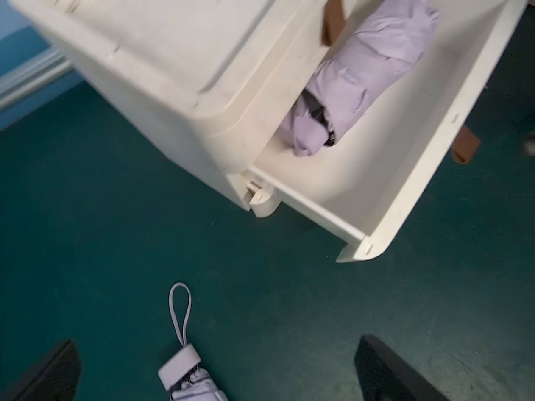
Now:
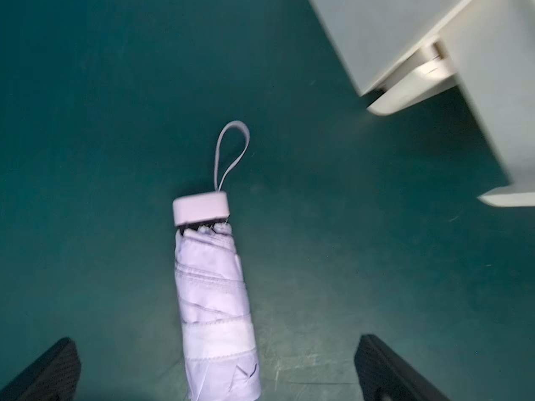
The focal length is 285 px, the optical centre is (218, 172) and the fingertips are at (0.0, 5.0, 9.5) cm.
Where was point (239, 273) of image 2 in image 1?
out of view
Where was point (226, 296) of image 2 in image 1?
out of view
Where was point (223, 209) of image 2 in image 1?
[193, 358]
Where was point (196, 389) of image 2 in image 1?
out of view
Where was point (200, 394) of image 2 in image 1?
out of view
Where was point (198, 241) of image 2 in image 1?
[183, 398]
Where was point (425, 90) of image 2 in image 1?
[271, 204]
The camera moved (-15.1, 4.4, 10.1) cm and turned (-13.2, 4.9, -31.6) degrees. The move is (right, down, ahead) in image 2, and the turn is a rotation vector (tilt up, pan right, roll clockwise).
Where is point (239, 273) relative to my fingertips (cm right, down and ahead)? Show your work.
In image 1: out of view, so can't triangulate
Depth ≈ 26.1 cm
Right of the camera ≈ 1.9 cm
Down from the camera ≈ 8.6 cm
From the fingertips = (right, down, depth) − fingertips = (1.9, 8.6, 26.1) − (0.0, 5.0, 9.5) = (1.9, 3.6, 16.6) cm
Between the fingers? no
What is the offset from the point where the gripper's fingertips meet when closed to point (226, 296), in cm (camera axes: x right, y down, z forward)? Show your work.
In image 1: out of view, so can't triangulate
Depth ≈ 25.1 cm
Right of the camera ≈ 0.7 cm
Down from the camera ≈ 10.1 cm
From the fingertips = (right, down, depth) − fingertips = (0.7, 10.1, 25.1) − (0.0, 5.0, 9.5) = (0.7, 5.1, 15.6) cm
Between the fingers? no
